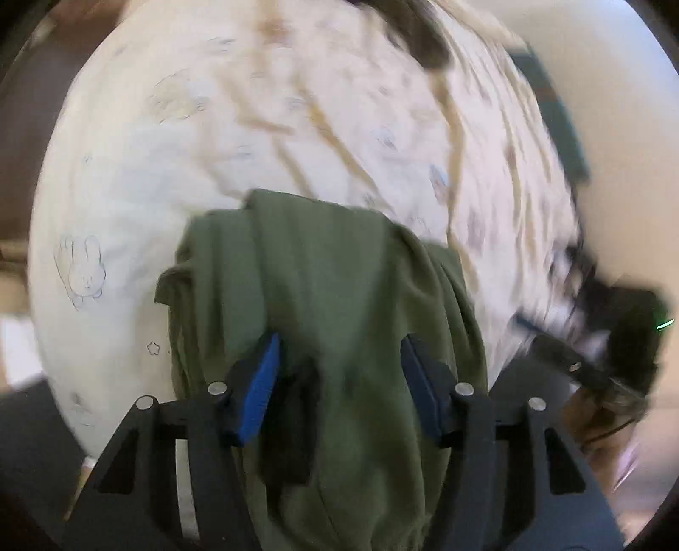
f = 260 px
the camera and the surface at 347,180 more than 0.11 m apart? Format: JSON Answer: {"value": true}
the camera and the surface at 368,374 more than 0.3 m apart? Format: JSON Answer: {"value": false}
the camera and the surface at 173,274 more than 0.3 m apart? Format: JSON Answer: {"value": false}
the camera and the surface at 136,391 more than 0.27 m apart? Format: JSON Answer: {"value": false}
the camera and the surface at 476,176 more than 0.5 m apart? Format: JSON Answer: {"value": false}
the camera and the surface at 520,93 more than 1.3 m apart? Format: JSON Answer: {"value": false}
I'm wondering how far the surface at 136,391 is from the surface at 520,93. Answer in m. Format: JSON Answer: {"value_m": 1.280}
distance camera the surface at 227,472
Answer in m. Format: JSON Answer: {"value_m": 0.043}
